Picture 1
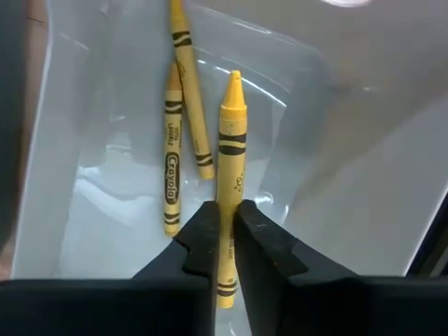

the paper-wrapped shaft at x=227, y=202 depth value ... 100 mm.
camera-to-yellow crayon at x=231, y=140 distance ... 96 mm.
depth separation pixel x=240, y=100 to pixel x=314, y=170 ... 71 mm.
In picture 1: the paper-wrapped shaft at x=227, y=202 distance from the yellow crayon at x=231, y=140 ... 20 mm.
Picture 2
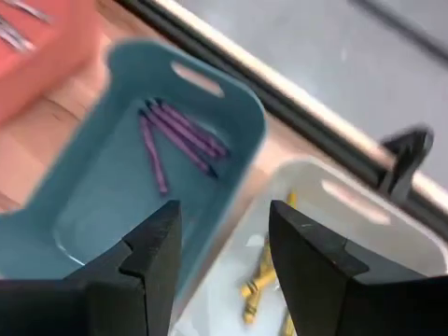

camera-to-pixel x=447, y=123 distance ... 1287 mm.
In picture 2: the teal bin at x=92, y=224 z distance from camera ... 274 mm.
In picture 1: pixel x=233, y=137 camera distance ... 96 mm.
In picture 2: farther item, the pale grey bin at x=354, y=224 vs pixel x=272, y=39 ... Pixel x=272, y=39.
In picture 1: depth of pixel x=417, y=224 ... 111 mm.
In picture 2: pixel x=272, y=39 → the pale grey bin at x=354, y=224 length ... 1192 mm.
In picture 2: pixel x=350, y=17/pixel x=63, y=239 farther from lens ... Pixel x=350, y=17.
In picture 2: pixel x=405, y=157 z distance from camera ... 287 mm.
